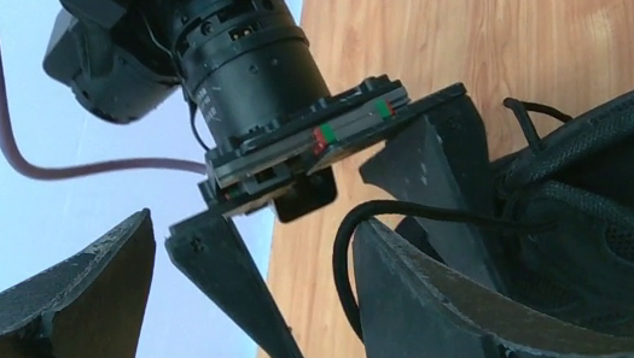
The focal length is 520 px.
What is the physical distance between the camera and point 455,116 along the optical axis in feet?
0.653

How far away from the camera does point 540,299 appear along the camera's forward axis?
20.2 cm

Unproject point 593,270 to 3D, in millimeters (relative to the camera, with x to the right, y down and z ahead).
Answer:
(83, 28, 168)

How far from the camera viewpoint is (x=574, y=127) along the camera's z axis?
0.573ft

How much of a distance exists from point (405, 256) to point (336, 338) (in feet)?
1.198

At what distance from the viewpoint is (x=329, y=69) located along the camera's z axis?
1.927ft

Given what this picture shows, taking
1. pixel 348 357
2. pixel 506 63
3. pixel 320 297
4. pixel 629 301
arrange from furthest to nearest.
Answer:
pixel 320 297
pixel 348 357
pixel 506 63
pixel 629 301

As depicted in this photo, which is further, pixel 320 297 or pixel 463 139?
pixel 320 297

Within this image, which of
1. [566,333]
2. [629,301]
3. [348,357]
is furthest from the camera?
[348,357]

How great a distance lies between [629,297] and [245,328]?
116mm

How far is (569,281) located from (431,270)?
0.322ft

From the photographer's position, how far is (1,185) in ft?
1.693

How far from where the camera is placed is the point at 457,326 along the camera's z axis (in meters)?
0.079

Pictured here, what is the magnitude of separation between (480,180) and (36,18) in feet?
1.826

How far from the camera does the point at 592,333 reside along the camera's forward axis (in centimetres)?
7.8

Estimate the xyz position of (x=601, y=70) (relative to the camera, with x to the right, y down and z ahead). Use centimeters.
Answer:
(14.8, -5.7, 28.8)

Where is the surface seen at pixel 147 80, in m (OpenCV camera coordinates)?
(-0.084, -0.049, 0.251)

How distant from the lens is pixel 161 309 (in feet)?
1.871

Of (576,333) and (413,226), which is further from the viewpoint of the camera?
(413,226)

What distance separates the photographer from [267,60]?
21.3cm

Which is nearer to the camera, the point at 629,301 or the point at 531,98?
the point at 629,301

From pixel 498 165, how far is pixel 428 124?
0.045 metres

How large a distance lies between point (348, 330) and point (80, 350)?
37.9 centimetres
